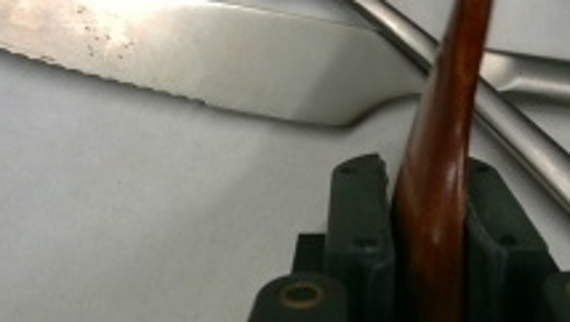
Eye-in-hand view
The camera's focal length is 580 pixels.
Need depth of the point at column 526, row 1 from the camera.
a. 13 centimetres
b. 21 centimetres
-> a
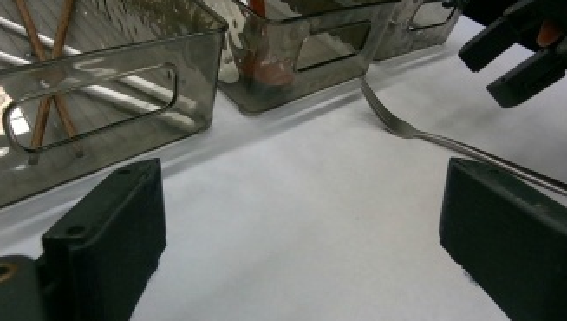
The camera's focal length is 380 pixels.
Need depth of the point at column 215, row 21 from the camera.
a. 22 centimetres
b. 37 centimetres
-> a
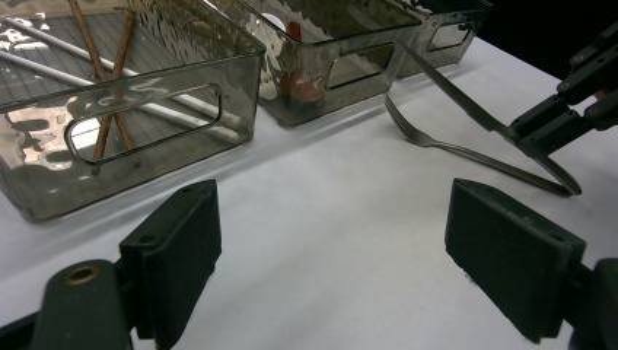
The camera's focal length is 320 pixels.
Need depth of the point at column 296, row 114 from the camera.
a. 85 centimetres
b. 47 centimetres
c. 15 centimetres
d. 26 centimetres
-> d
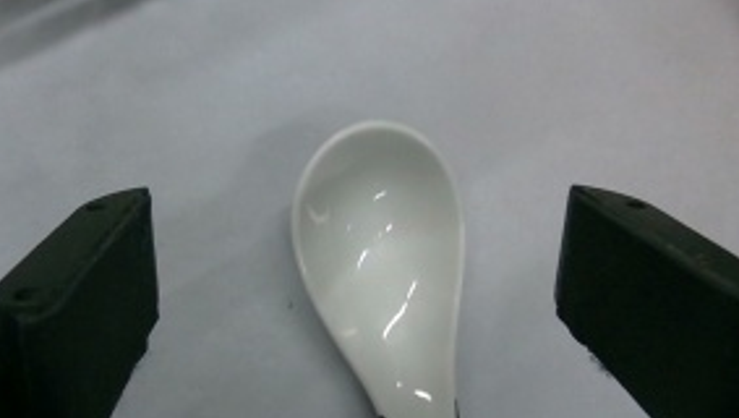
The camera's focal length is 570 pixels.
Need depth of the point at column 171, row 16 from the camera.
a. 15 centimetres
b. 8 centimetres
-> a
